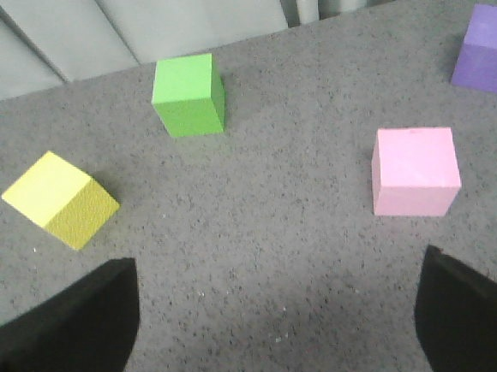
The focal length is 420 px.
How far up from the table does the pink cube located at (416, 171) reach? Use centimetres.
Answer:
6.0 centimetres
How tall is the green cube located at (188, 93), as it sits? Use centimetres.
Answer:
6.0 centimetres
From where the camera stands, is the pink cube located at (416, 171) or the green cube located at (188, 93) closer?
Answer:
The pink cube
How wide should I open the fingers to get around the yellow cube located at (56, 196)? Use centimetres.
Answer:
5.9 centimetres
